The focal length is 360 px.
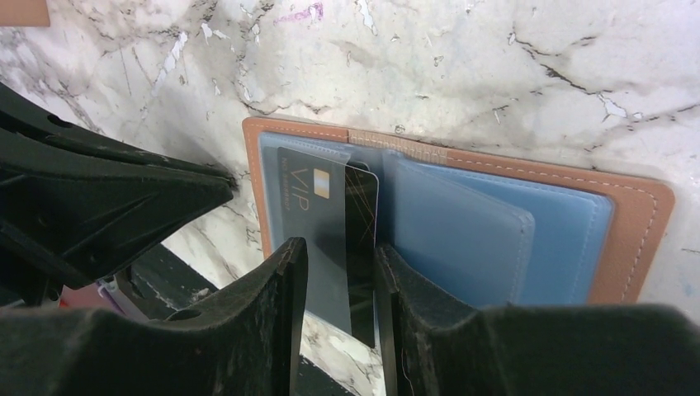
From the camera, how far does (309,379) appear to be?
232 mm

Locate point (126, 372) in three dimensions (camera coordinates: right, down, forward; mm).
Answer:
(-24, 18, 38)

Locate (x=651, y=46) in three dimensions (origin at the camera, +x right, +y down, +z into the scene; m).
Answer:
(0.071, -0.036, 0.084)

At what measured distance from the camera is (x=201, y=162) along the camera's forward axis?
0.215 metres

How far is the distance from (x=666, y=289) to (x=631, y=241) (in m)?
0.017

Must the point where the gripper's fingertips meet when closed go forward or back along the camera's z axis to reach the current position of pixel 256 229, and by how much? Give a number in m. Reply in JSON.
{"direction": "forward", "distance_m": 0.057}

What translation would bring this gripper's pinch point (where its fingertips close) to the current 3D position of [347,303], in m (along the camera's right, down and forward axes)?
(0.003, 0.027, 0.010)

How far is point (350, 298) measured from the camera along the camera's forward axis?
157mm

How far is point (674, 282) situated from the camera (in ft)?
0.319

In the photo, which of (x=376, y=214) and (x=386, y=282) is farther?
(x=376, y=214)

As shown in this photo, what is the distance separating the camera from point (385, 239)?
0.142m

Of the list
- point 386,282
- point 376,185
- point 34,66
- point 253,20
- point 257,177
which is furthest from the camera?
point 34,66

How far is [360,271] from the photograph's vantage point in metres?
0.148

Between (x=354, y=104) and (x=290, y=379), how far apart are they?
0.099 m

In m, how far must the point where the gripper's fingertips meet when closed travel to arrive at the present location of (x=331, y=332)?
0.074

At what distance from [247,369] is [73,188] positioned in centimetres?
13.9

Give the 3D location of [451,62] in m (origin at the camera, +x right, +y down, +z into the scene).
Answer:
(0.031, -0.043, 0.111)

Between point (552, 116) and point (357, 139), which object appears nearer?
point (552, 116)

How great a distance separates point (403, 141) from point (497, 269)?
0.055 m

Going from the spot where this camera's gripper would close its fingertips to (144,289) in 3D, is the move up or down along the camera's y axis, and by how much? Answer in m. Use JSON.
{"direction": "down", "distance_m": 0.069}

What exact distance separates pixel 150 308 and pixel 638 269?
1.310 ft

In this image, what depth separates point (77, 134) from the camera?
162 millimetres

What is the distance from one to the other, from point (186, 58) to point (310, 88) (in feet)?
0.286

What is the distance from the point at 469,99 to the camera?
112 millimetres

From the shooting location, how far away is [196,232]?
9.89 inches

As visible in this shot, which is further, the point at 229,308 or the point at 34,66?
the point at 34,66

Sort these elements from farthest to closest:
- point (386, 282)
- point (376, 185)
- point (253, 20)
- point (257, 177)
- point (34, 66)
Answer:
1. point (34, 66)
2. point (257, 177)
3. point (253, 20)
4. point (376, 185)
5. point (386, 282)
